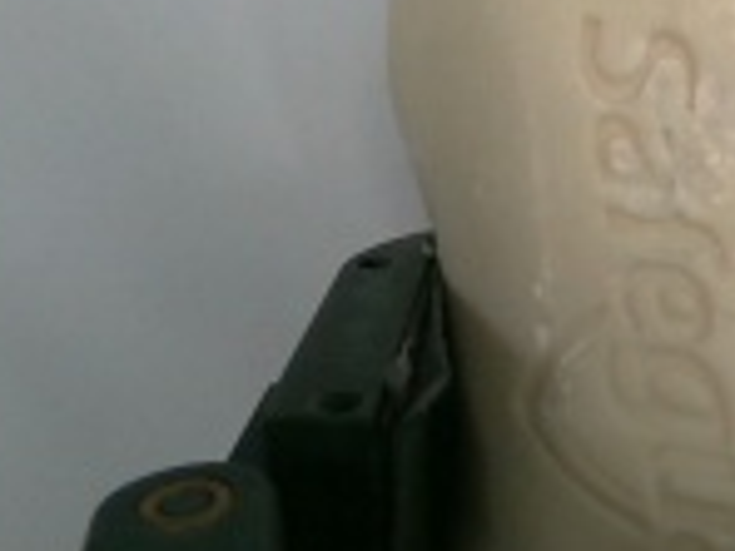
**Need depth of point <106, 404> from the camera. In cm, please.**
That's 14.7 cm.

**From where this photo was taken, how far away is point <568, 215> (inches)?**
That's 3.1 in.

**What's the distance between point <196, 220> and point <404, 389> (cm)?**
Straight line: 7.1 cm.

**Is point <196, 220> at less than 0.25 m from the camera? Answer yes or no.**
yes

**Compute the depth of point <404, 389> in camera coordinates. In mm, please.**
Approximately 78 mm.

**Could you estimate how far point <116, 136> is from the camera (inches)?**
It's 5.7 in away.

